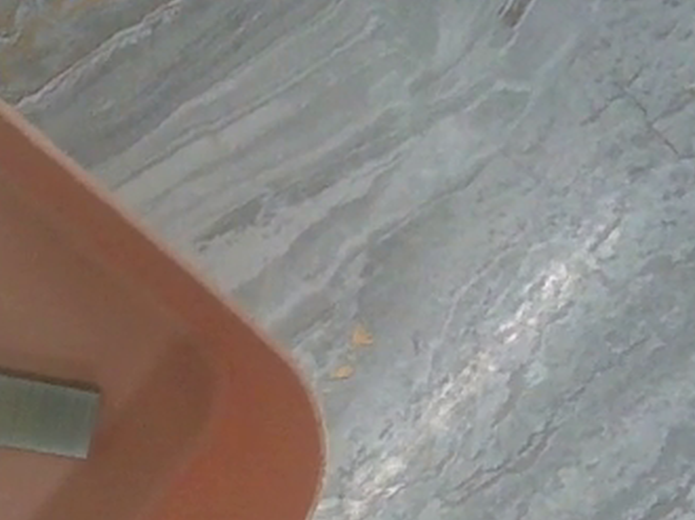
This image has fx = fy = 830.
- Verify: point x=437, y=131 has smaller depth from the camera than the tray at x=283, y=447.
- no
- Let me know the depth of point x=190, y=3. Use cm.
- Roughly 14.5 cm from the viewpoint.
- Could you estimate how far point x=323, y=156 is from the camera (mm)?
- That's 154 mm.
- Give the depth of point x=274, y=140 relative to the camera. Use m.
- Approximately 0.151 m.
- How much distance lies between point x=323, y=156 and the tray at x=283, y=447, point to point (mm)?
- I get 57 mm.
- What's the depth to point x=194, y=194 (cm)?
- 14.7 cm or so.
